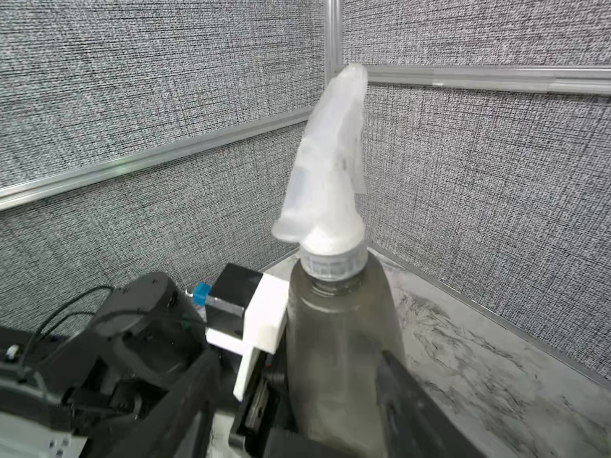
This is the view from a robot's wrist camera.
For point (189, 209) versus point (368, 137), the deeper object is point (368, 137).
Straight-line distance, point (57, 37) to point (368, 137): 66.4 centimeters.
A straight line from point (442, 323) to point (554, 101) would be 44.9 centimeters long.
